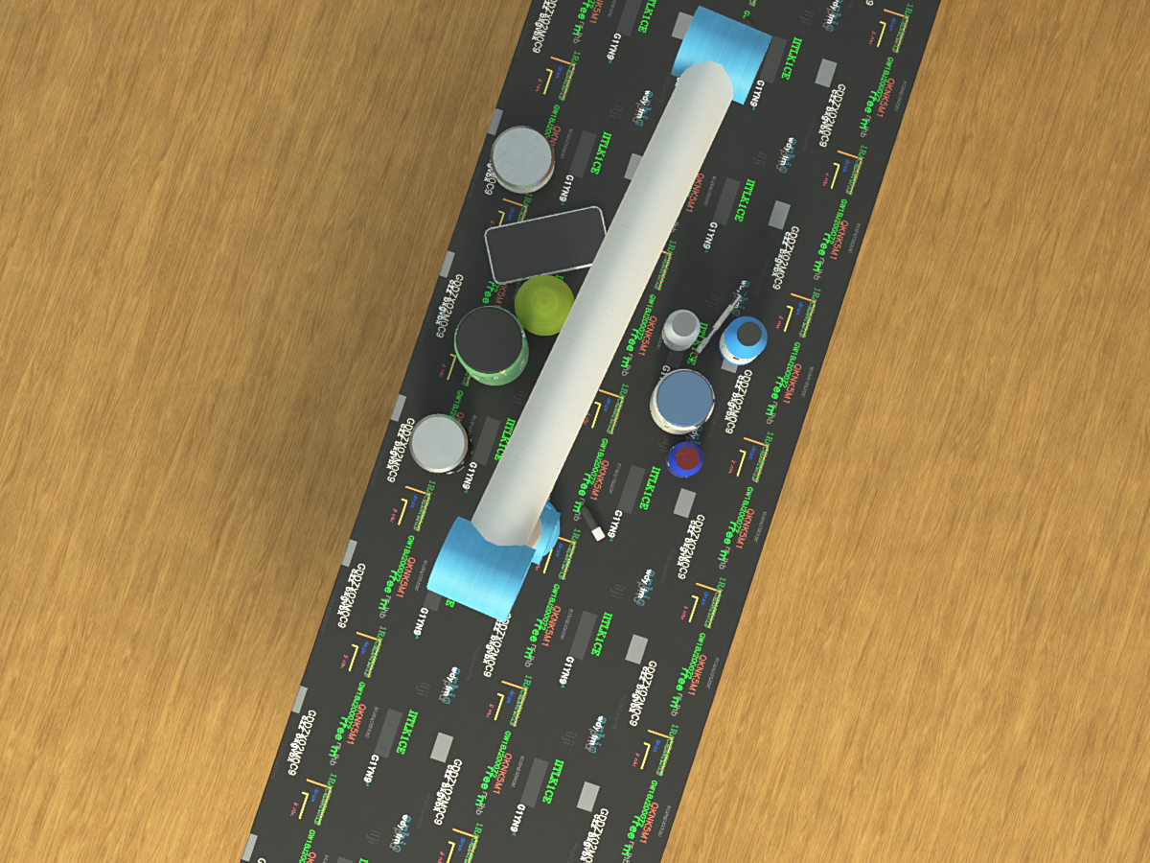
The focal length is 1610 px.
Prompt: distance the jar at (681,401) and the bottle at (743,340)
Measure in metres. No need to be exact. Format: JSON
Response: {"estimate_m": 0.1}

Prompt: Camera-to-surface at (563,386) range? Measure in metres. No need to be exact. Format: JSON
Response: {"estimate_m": 1.4}

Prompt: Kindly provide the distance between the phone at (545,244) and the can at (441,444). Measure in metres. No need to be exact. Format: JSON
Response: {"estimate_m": 0.3}

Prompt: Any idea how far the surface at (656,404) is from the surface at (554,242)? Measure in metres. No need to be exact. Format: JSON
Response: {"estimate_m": 0.3}

